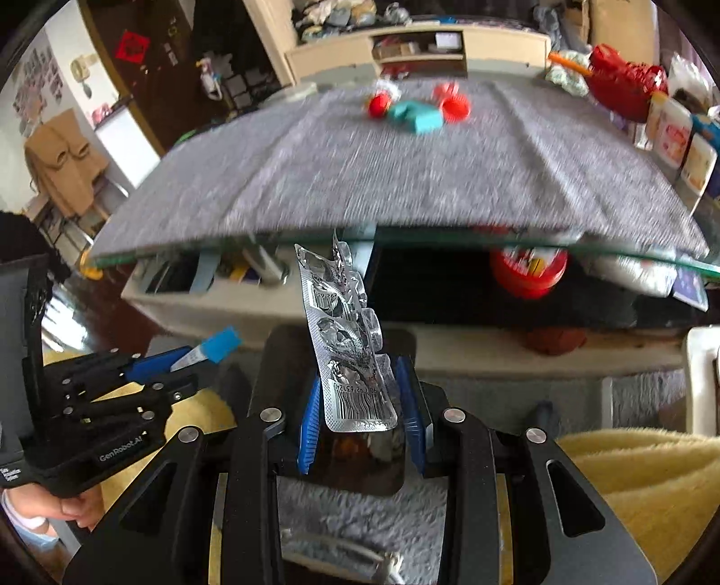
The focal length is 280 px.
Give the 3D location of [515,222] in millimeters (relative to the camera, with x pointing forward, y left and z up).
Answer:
(166, -109, 51)

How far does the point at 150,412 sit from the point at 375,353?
12.1 cm

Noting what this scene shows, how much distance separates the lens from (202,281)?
0.43 m

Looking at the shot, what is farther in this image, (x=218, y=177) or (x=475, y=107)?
(x=218, y=177)

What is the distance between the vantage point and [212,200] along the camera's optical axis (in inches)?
11.23

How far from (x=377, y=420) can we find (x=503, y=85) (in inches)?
20.74

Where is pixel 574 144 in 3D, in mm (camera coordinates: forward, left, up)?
(206, -243, 172)

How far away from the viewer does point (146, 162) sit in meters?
1.28

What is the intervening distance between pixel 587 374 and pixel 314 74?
5.943ft

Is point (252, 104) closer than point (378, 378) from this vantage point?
No

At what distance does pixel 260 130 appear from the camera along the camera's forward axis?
39.1cm

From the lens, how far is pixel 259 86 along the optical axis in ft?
5.20

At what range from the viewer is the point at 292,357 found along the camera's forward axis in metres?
0.33

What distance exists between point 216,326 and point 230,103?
84.17 inches

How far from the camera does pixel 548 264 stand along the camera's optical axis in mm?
281

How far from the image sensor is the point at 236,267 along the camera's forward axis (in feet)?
1.44

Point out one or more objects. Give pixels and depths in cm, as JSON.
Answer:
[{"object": "crumpled silver blister pack", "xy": [349, 342], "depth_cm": 13.3}]

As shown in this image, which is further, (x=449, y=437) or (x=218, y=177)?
(x=218, y=177)
